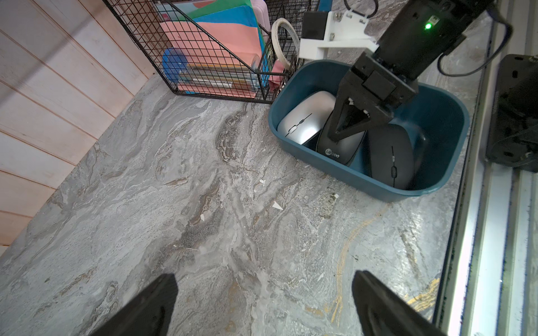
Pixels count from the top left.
the silver mouse at [306, 122] range from camera (millimeters): 300
depth of the black mouse at [391, 156] (millimeters): 271
the box at [364, 180] depth (millimeters): 236
